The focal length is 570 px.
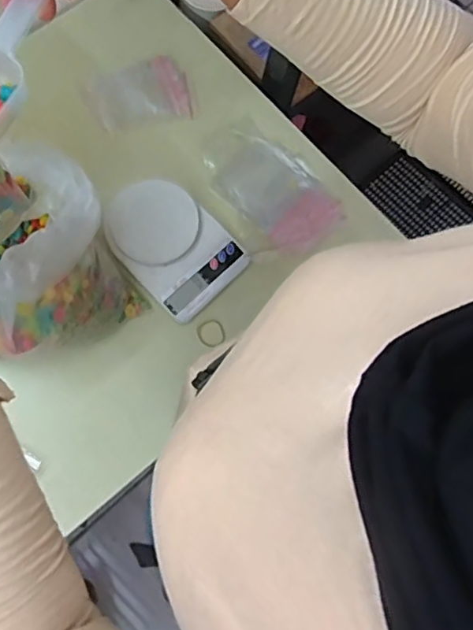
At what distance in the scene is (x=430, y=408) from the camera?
214mm

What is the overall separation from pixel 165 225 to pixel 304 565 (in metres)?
0.551

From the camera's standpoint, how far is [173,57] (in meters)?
0.792

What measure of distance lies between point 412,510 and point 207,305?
545mm

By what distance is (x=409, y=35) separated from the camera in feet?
1.166

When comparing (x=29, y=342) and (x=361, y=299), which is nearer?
(x=361, y=299)

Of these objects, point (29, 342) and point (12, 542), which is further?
point (29, 342)

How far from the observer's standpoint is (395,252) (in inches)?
12.54

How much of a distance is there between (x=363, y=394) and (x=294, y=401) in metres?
0.055

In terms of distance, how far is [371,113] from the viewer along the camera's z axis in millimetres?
422

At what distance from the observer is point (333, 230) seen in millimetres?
750

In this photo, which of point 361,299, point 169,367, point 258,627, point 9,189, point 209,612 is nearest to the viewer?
point 258,627

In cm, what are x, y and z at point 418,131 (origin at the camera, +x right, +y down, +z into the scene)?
(13.0, -13.5, 41.1)

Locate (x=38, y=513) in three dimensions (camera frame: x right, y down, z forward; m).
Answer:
(-0.119, 0.116, 0.342)

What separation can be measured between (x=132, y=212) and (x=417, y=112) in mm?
417

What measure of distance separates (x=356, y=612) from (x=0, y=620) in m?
0.204

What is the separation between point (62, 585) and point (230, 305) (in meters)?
0.431

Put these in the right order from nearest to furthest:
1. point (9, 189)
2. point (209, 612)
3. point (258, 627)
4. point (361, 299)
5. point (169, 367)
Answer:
1. point (258, 627)
2. point (209, 612)
3. point (361, 299)
4. point (9, 189)
5. point (169, 367)

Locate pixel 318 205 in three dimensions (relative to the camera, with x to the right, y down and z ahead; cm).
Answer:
(10.6, -15.1, 76.0)

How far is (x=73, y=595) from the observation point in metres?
0.357

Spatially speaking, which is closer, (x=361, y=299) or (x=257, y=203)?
(x=361, y=299)

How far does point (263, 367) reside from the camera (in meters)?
0.313

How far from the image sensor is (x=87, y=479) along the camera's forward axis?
68.6cm
